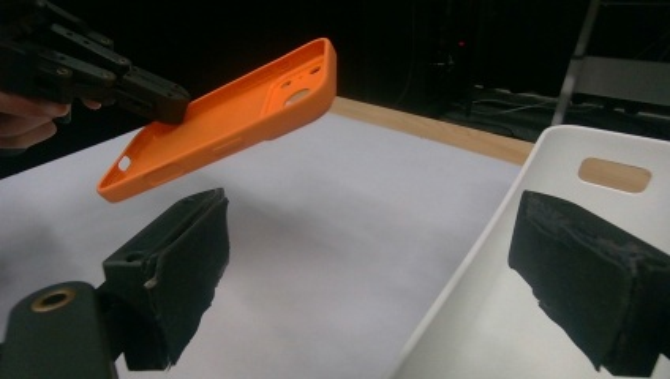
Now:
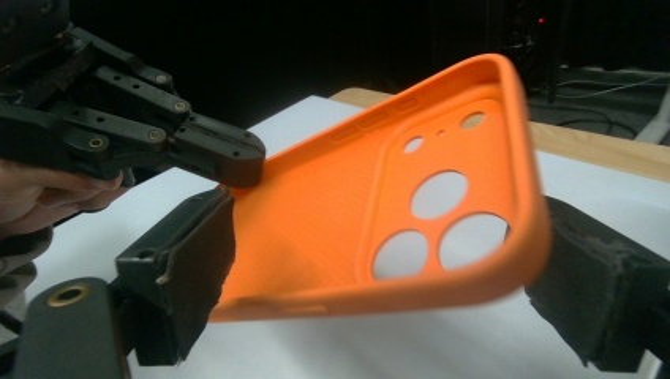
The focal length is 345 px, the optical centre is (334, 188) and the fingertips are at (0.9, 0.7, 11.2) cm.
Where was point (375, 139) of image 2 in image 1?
[266, 85]
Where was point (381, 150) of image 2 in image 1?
[269, 90]
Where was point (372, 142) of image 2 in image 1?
[264, 87]
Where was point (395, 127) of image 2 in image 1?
[277, 78]
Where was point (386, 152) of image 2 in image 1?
[271, 90]
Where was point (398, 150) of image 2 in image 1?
[279, 88]
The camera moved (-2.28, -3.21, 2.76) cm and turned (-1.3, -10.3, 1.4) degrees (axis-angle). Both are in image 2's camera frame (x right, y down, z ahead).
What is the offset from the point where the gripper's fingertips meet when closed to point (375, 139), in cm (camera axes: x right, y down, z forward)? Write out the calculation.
Same point in image 1: (266, 85)
Lens distortion: small
Without the rotation = (266, 85) rotated by (1.3, 10.3, -1.4) degrees = (326, 79)
Shift in y = 79 - 139 = -60 px
Pixels from centre = 79 - 188 = -109 px
Depth = (focal length * move down - pixels from centre * move ahead) / shift = (345 * (-3.21) - (-109) * 2.76) / (-60) = (-1107.45 - (-300.84)) / (-60) = -806.61 / (-60) = 13.4 cm
Right of the camera = (x - centre x) * depth / focal length = (375 - 334) * 13.4 / 345 = 1.6 cm
Down from the camera = (y - centre y) * depth / focal length = (139 - 188) * 13.4 / 345 = -1.9 cm
Offset = (right, down, depth) - fingertips = (1.6, -1.9, 13.4) - (0.9, 0.7, 11.2) = (0.7, -2.6, 2.2) cm
If I closed now, would that point be between the fingertips? no
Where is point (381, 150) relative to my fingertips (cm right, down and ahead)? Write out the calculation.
Same point in image 1: (269, 90)
Lens distortion: small
Without the rotation = (269, 90) rotated by (1.3, 10.3, -1.4) degrees = (329, 84)
Shift in y = 84 - 150 = -66 px
Pixels from centre = 84 - 188 = -104 px
Depth = (focal length * move down - pixels from centre * move ahead) / shift = (345 * (-3.21) - (-104) * 2.76) / (-66) = (-1107.45 - (-287.04)) / (-66) = -820.41 / (-66) = 12.4 cm
Right of the camera = (x - centre x) * depth / focal length = (381 - 334) * 12.4 / 345 = 1.7 cm
Down from the camera = (y - centre y) * depth / focal length = (150 - 188) * 12.4 / 345 = -1.4 cm
Offset = (right, down, depth) - fingertips = (1.7, -1.4, 12.4) - (0.9, 0.7, 11.2) = (0.8, -2.1, 1.2) cm
If I closed now, would that point be between the fingertips? no
